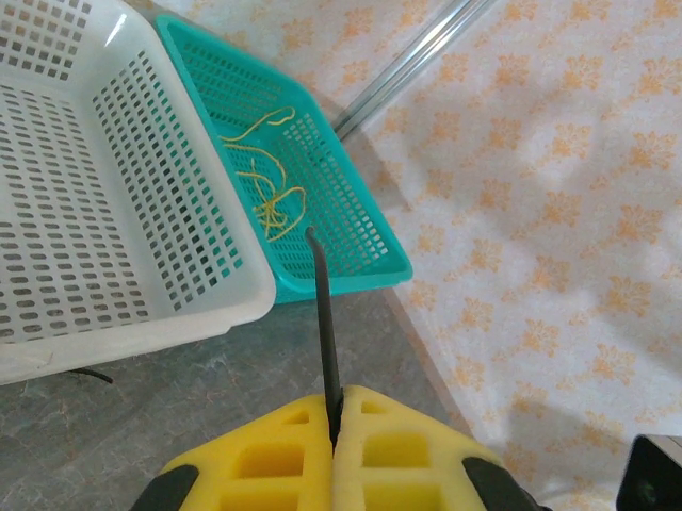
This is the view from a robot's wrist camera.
Tell me the distance from the viewpoint to the teal basket at <368, 228>. Tell me briefly. The teal basket at <368, 228> sits about 570 millimeters away.
Tell me the distance from the viewpoint to pixel <436, 200>. Tell me briefly. Pixel <436, 200> sits about 697 millimeters away.
Tell me the distance from the viewpoint to pixel <240, 294>. Tell me briefly. Pixel <240, 294> sits about 322 millimeters away.
Tell me the distance from the viewpoint to pixel <249, 261>. Tell me briefly. Pixel <249, 261> sits about 329 millimeters away.
Tell me the distance from the viewpoint to pixel <210, 155>. Tell me briefly. Pixel <210, 155> sits about 362 millimeters away.
Tell me the distance from the viewpoint to pixel <100, 142>. Tell me briefly. Pixel <100, 142> sits about 408 millimeters away.
Give me the depth of pixel <110, 428>. Tell me briefly. That's 286 millimeters.
